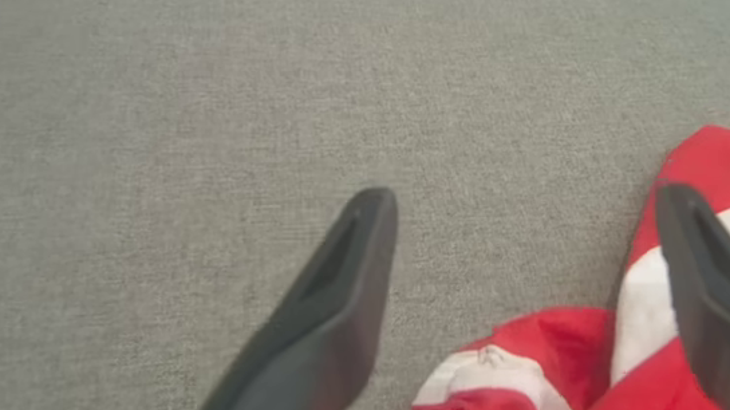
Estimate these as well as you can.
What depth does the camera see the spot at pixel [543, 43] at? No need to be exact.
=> 315 mm.
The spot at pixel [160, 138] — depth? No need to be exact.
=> 262 mm.
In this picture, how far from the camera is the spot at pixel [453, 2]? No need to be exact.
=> 339 mm.
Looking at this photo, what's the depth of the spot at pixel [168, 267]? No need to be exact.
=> 227 mm.
